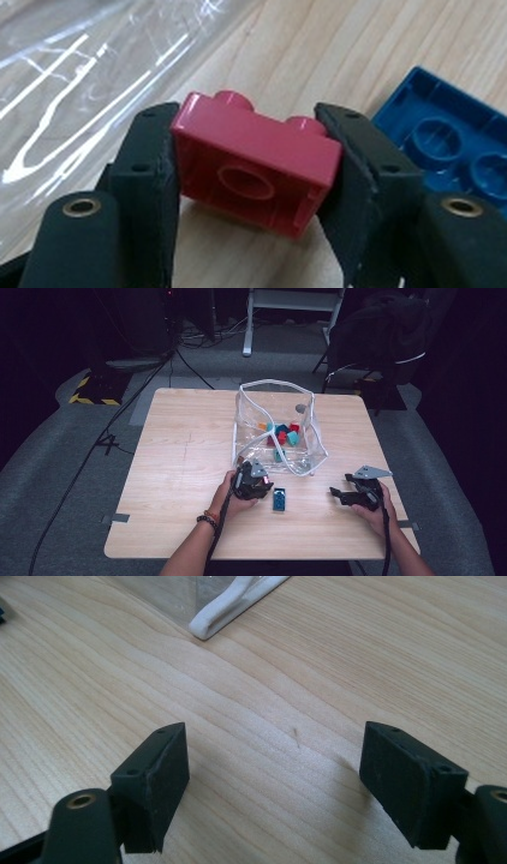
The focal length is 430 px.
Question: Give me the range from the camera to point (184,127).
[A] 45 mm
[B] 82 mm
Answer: [B]

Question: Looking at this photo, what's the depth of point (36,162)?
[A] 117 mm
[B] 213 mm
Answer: [A]

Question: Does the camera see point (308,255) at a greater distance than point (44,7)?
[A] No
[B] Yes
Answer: [A]

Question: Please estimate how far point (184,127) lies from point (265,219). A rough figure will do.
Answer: 30 mm

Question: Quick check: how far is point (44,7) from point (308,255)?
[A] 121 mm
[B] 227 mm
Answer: [A]

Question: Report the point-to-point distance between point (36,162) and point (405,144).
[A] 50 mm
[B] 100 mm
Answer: [B]

